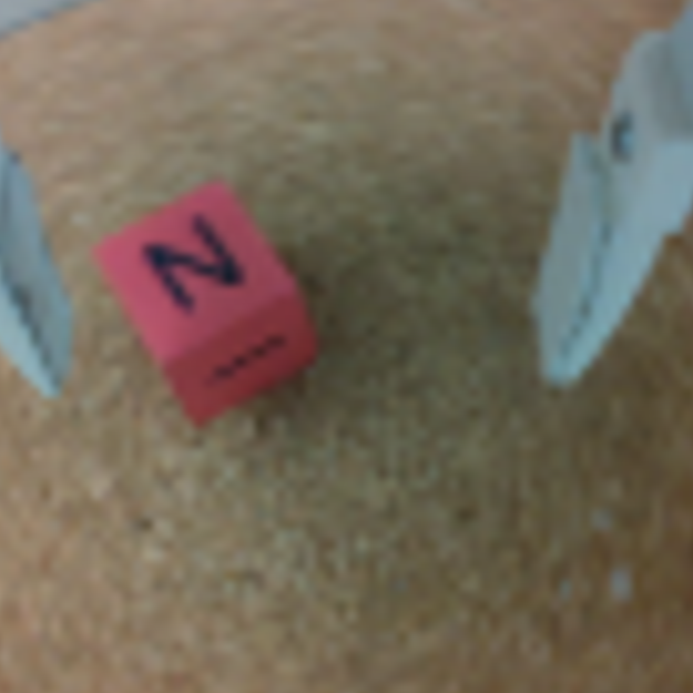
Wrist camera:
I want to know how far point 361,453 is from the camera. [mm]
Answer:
247 mm
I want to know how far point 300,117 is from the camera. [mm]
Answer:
294 mm
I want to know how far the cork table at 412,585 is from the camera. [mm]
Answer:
232 mm
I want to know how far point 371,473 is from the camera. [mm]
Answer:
244 mm
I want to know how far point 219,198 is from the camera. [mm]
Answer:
239 mm
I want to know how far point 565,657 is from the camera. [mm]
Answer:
224 mm
